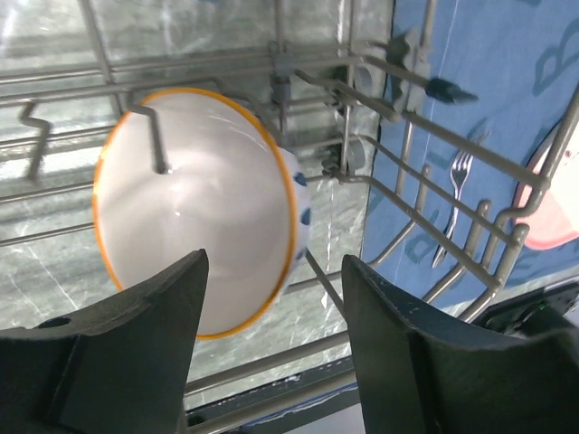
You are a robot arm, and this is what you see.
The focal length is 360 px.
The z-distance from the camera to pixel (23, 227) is 0.23m.
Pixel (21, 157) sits 0.21m from the camera.
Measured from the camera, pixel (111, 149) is 0.17m away.
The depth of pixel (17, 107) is 0.19m.
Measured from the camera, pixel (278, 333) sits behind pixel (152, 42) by 0.17m.
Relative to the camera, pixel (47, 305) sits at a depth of 0.26m.
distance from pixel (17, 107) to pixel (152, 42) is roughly 0.08m
